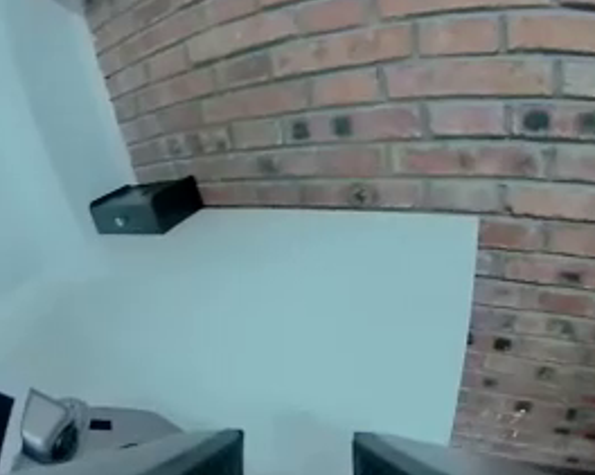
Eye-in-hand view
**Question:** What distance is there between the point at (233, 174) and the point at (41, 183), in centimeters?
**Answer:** About 44.2 centimetres.

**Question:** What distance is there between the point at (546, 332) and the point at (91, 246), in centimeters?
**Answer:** About 96.4 centimetres.

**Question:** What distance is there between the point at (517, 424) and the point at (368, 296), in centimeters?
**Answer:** About 60.9 centimetres.

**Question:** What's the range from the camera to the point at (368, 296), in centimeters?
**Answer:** About 37.9 centimetres.

